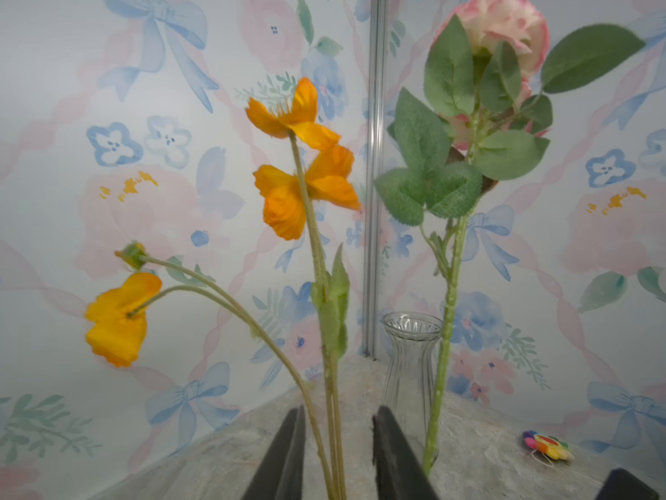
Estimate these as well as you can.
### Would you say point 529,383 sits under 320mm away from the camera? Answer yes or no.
no

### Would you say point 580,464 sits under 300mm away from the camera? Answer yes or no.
no

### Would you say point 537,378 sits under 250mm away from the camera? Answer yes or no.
no

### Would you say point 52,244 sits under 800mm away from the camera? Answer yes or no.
yes

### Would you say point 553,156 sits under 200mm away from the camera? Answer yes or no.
no

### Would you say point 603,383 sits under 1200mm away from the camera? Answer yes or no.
yes

